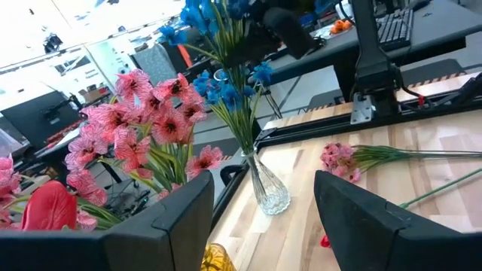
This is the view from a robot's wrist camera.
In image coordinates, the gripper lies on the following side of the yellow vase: right.
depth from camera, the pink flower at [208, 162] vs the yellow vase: closer
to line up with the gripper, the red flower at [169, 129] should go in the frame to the right.
